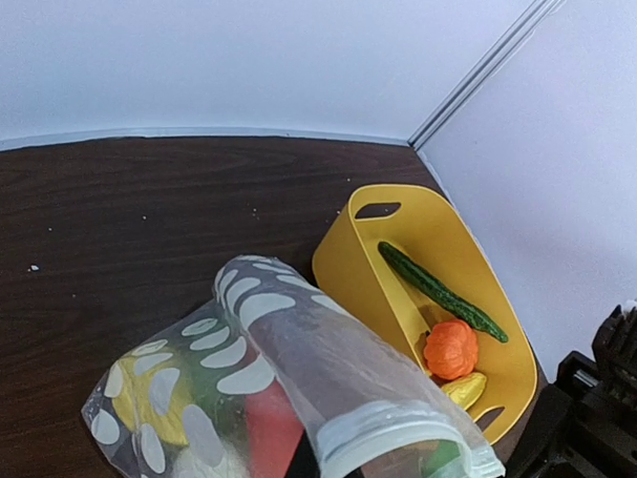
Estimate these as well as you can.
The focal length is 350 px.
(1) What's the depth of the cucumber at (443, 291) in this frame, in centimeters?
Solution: 47.0 centimeters
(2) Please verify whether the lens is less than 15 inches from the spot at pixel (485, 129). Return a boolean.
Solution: False
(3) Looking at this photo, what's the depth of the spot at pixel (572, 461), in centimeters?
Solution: 13.6 centimeters
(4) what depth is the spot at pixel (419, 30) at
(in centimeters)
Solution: 52.0 centimeters
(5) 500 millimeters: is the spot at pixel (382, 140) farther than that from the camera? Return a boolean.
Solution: True
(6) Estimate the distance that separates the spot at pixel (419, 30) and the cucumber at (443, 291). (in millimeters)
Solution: 434 millimeters
